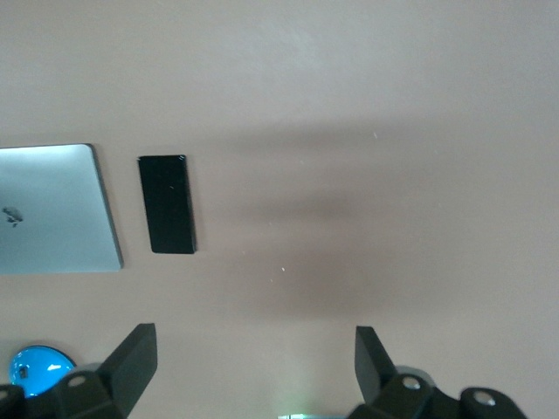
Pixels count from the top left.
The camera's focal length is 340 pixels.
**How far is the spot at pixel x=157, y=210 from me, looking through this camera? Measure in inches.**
20.6

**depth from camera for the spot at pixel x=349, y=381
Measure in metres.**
0.621

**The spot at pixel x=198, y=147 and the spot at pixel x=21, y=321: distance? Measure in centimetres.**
48.9

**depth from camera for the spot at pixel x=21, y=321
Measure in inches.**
24.5

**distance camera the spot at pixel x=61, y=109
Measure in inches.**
19.2

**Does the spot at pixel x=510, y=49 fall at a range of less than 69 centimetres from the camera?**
Yes.

